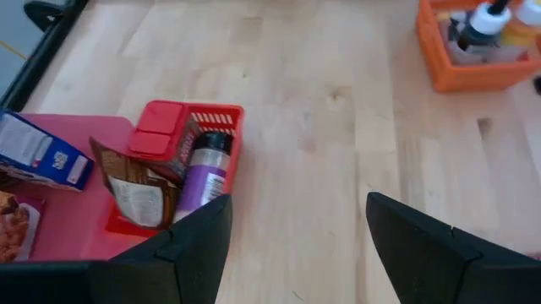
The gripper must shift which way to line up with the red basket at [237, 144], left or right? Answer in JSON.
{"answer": "left"}
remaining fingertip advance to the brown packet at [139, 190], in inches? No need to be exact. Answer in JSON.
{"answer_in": 5}
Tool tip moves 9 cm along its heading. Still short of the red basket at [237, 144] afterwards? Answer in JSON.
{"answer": true}
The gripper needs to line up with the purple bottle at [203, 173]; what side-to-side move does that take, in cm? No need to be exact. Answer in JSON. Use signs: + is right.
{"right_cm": -8}
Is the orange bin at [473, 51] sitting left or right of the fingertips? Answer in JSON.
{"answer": "right"}
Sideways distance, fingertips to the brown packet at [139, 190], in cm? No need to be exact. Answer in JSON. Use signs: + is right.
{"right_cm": -13}
